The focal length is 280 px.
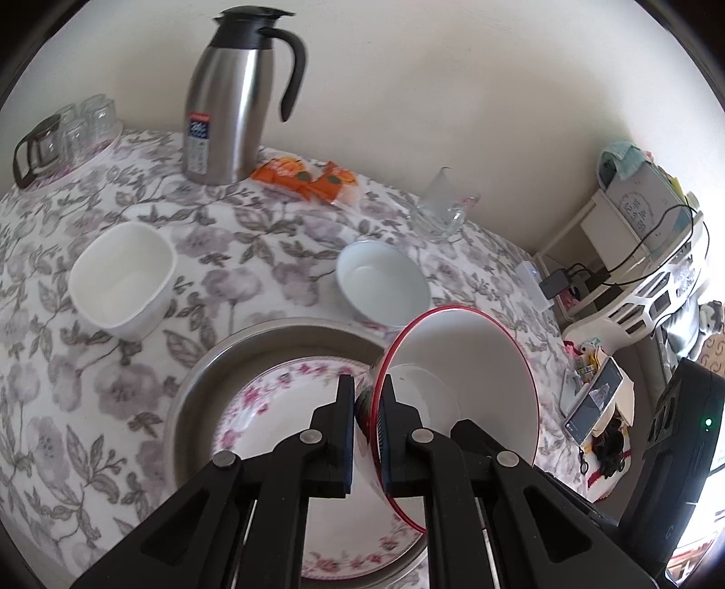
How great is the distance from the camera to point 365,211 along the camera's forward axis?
16.88 inches

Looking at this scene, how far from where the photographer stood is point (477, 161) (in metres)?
0.49

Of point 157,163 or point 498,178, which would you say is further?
point 498,178

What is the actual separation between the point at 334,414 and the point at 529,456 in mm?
119

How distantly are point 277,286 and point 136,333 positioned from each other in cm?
16.3

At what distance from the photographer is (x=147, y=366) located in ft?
0.66

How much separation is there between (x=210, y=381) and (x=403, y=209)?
1.399ft

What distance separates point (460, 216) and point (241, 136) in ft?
1.10

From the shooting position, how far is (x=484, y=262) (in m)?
0.50

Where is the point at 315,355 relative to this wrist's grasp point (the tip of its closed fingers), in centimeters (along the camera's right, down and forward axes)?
(-3.9, 0.2, 10.2)

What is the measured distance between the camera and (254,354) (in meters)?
0.21

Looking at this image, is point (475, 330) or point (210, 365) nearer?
point (475, 330)

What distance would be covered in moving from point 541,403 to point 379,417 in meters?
0.41

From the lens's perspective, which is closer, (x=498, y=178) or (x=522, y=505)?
(x=522, y=505)

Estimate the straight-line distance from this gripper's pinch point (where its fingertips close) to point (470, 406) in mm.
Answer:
88

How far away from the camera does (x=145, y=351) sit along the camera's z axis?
206mm

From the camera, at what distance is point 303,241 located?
34.6cm

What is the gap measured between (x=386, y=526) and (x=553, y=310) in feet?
1.94

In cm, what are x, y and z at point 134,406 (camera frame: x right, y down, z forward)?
(-20.4, 8.5, 17.7)

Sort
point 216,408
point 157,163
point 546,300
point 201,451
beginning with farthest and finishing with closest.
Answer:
point 546,300 > point 157,163 > point 216,408 > point 201,451

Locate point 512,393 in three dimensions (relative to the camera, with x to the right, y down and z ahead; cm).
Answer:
(9.3, 5.0, 14.9)

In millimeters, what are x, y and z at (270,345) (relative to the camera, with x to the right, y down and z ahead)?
(-75, 28, 220)

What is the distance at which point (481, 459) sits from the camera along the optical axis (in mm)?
72

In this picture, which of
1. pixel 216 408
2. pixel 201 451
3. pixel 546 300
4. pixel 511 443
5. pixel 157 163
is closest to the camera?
pixel 511 443

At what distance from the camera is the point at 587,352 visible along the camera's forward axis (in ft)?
1.61

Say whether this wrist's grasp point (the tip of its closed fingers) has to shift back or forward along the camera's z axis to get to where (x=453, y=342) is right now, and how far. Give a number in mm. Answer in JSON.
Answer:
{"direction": "forward", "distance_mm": 32}

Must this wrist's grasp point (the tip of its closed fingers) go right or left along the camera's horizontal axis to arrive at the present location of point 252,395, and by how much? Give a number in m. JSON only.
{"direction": "left", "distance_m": 0.081}
